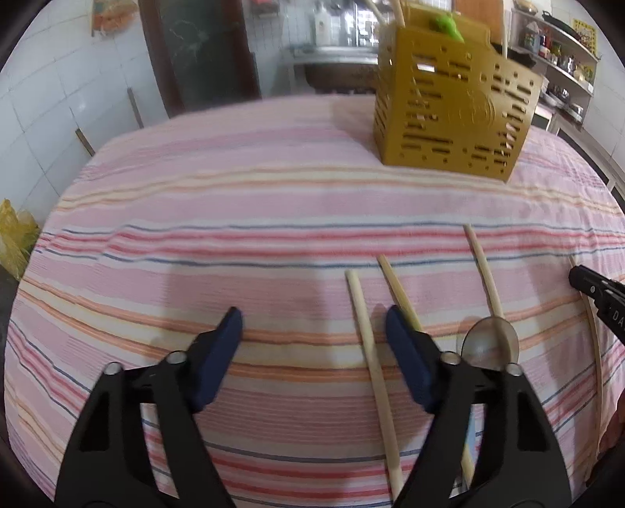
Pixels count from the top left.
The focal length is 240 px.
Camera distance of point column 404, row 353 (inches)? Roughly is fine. Point column 404, row 353 sits about 3in away.
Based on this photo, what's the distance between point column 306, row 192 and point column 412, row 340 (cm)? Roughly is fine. About 13cm apart.
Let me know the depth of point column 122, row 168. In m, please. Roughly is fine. About 0.23m.
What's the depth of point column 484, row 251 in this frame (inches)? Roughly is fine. Maybe 5in.
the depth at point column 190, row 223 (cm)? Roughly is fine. Its depth is about 16cm.
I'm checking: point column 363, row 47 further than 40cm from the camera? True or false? true
